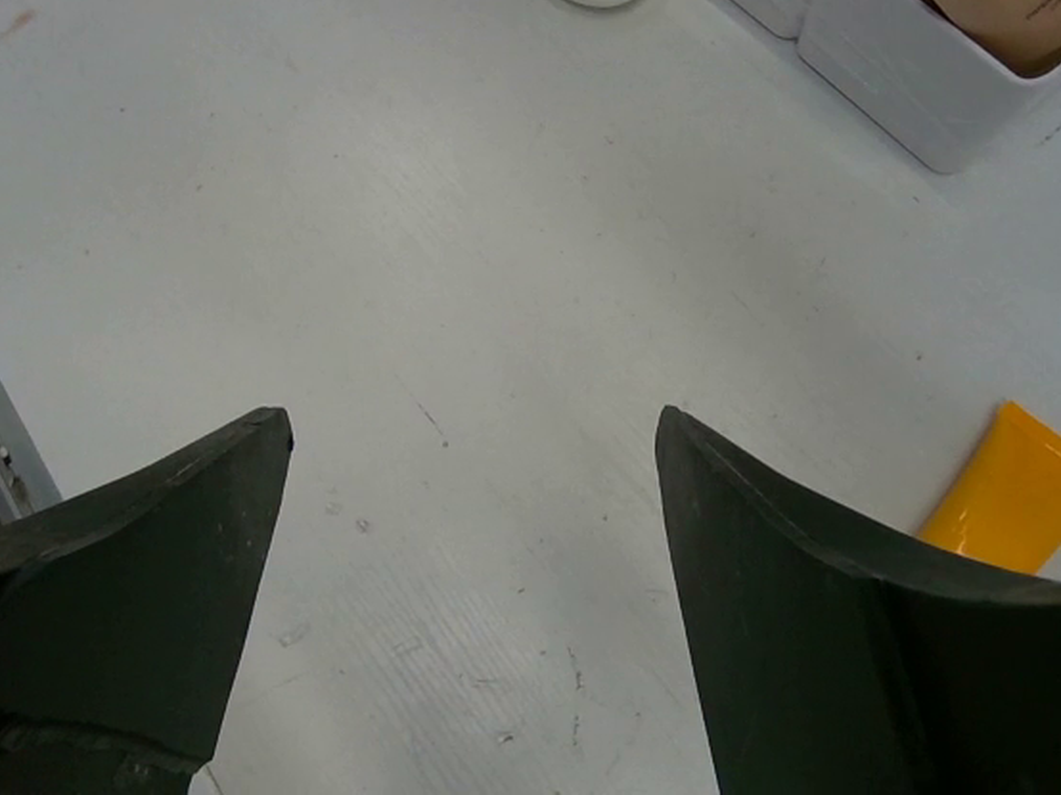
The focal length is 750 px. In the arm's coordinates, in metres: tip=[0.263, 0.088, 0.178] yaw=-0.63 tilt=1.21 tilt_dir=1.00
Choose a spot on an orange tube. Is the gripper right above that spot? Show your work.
Orange tube: at (1027, 487)
Spot straight below the gripper: (544, 512)
Gap right in the picture ≈ 0.174 m
Gap up in the picture ≈ 0.006 m
Picture right, in the arm's axes = (cos(yaw), sin(yaw)) = (cos(-0.63), sin(-0.63)) = (0.808, -0.589)
Picture up, in the arm's axes = (-sin(yaw), cos(yaw)) = (0.589, 0.808)
Move = gap right · picture right + gap up · picture up = 0.174 · (0.808, -0.589) + 0.006 · (0.589, 0.808) = (0.144, -0.098) m
Goal = tip + move = (0.263, 0.088) + (0.144, -0.098) = (0.407, -0.010) m
Distance to move = √(0.144² + (-0.098)²) = 0.174 m
Lined up (within 0.02 m)? 0.174 ≥ 0.02, so no
